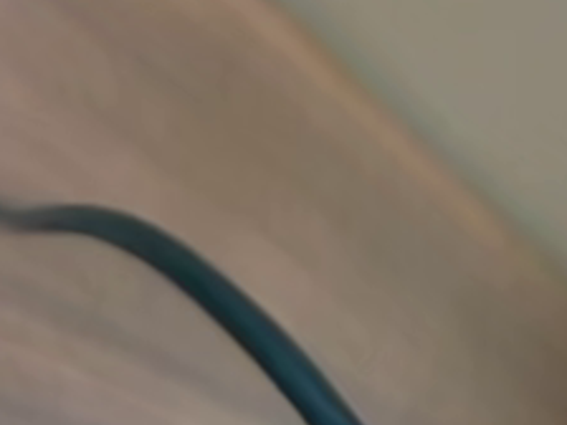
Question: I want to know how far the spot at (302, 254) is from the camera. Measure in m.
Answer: 0.490 metres

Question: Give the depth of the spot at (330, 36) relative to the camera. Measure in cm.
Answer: 53.7 centimetres

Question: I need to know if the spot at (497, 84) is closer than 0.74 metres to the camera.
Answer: yes

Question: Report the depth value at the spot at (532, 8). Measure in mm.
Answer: 461 millimetres

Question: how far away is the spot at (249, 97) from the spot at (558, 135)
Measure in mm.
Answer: 212 millimetres

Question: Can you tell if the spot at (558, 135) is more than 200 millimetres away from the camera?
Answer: yes

